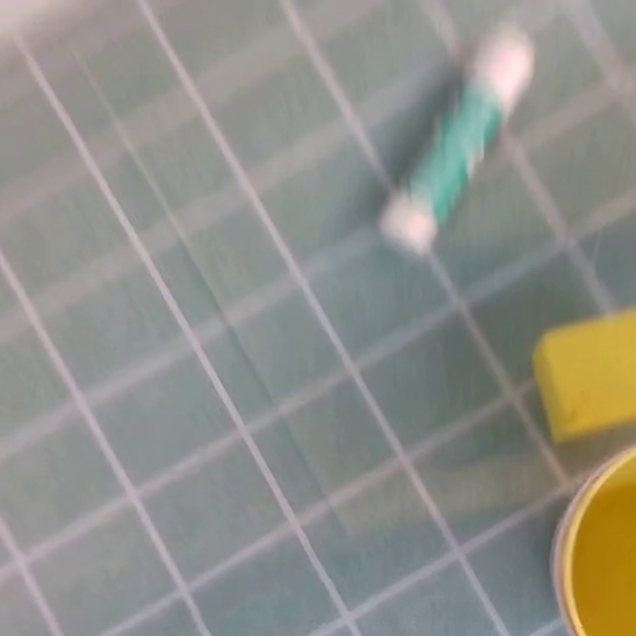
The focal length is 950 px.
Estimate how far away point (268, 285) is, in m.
0.36
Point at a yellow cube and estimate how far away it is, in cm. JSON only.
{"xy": [594, 367], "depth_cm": 32.4}
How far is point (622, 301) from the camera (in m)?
0.36
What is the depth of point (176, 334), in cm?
36.4
